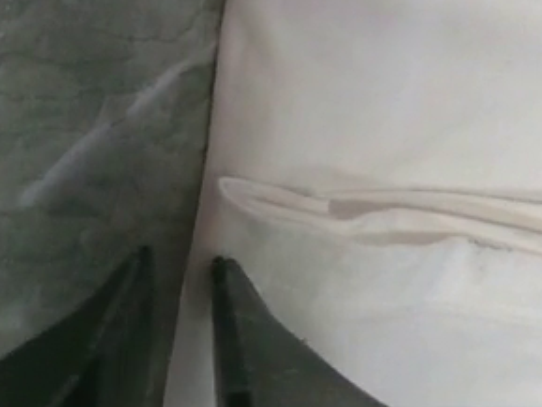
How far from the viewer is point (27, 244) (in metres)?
0.151

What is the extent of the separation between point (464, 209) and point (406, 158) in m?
0.021

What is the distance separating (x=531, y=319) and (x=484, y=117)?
0.059 meters

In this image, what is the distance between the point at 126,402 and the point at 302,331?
7.7 centimetres

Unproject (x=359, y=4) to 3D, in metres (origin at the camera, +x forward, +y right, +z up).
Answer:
(0.160, 0.019, 0.043)

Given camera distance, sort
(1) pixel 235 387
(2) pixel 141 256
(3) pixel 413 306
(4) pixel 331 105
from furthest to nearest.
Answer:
(3) pixel 413 306 > (4) pixel 331 105 > (2) pixel 141 256 > (1) pixel 235 387

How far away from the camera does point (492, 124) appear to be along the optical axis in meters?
0.181

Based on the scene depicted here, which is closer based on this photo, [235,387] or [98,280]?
[235,387]

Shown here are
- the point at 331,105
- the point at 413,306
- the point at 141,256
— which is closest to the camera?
the point at 141,256

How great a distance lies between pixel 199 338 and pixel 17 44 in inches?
3.09

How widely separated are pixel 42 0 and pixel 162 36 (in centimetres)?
2.5

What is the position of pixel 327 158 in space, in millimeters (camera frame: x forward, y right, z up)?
(168, 12, 10)

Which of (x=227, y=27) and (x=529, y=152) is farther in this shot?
(x=529, y=152)

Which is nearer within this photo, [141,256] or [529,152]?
[141,256]

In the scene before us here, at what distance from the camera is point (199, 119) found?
159 mm

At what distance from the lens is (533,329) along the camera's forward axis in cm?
20.3

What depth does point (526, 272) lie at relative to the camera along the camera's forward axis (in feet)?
0.636

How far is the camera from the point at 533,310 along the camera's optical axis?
0.657 feet

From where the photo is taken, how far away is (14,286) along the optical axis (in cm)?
15.3

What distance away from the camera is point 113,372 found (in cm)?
9.1

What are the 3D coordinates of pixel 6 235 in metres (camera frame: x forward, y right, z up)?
(0.149, -0.055, -0.007)

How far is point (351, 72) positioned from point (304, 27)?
0.015 metres

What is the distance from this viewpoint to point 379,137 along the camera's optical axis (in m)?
0.171
